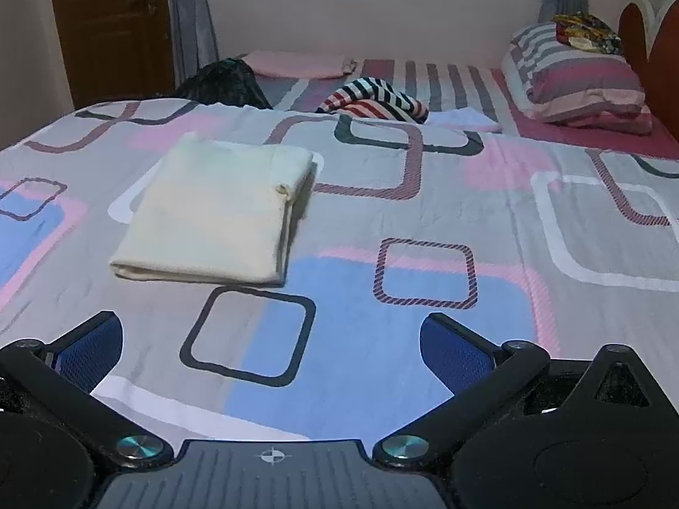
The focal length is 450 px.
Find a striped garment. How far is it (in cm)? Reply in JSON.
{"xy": [372, 98], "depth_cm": 123.2}
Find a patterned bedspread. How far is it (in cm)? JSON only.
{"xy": [568, 249], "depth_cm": 44.9}
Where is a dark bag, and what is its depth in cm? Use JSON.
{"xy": [227, 82], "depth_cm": 126.7}
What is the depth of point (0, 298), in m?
0.43
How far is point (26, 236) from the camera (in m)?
0.52
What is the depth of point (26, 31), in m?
2.41
